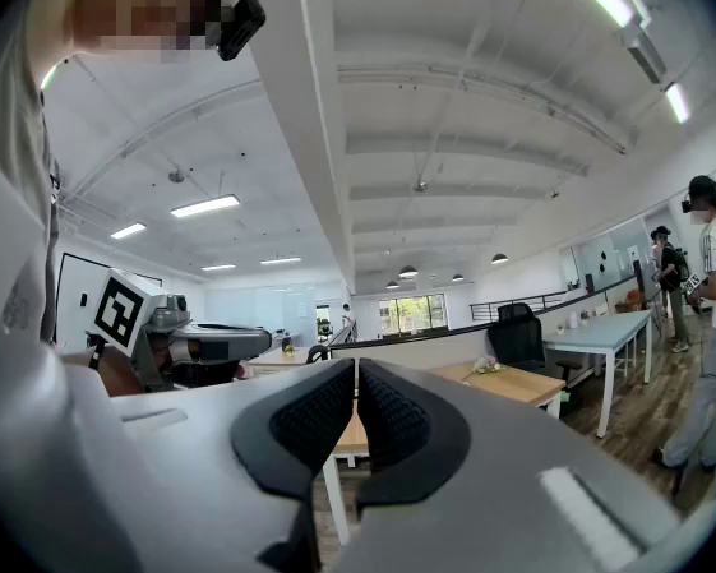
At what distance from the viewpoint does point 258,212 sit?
4.123m

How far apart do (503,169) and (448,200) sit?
1544 millimetres

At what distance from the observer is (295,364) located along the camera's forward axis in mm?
1889

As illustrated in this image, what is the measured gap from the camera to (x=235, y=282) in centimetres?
591.2

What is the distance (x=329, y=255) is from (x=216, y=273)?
4.073 meters

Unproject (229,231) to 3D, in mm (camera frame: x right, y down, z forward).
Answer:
(-3717, -1522, 4796)

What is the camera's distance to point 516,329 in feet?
4.501

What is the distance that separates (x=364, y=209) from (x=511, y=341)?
4.205 m

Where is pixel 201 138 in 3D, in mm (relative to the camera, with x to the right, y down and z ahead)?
(-2289, -2079, 1837)

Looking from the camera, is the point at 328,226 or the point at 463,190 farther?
the point at 463,190

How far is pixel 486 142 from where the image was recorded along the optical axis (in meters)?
2.408

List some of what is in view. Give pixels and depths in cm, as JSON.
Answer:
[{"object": "table", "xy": [514, 384], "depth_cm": 82.5}]

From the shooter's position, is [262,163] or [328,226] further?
[262,163]

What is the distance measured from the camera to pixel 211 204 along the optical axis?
2.195 m

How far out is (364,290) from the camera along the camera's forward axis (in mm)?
6550

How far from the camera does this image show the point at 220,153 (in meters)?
2.230

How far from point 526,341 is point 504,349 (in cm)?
22.0

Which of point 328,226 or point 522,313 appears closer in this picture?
point 522,313
